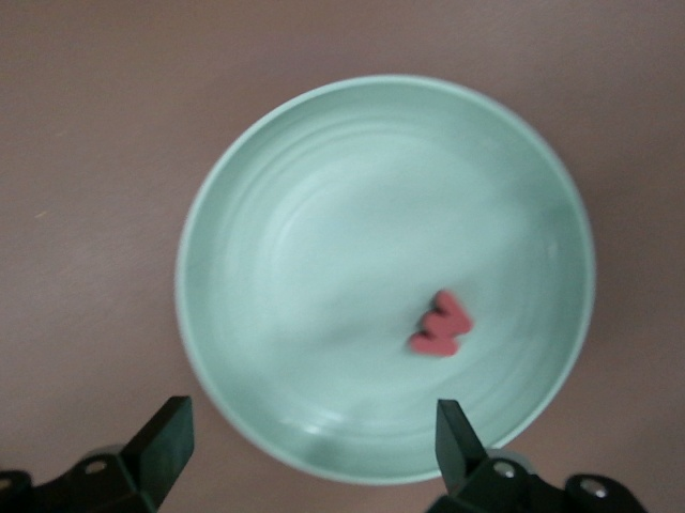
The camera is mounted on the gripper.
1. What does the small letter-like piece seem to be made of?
Plastic or foam, by its look.
2. What depth does the camera see pixel 204,399 at (cm)?
roughly 23.1 centimeters
3. Estimate the distance between the camera and the green plate near 321,247. Answer in cm.
roughly 21.4 centimeters
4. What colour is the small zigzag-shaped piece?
The small zigzag-shaped piece is red.
5. Let me know the depth of pixel 243,383. Answer in cm.
roughly 21.3 centimeters
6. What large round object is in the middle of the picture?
It is a plate or shallow dish.
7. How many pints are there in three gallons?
There are 24 pints in three gallons.
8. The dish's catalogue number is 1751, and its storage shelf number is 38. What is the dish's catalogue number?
The dish's catalogue number is 1751.
9. Tell me the distance from the viewpoint to pixel 303,259. Answer in cm.
roughly 21.5 centimeters
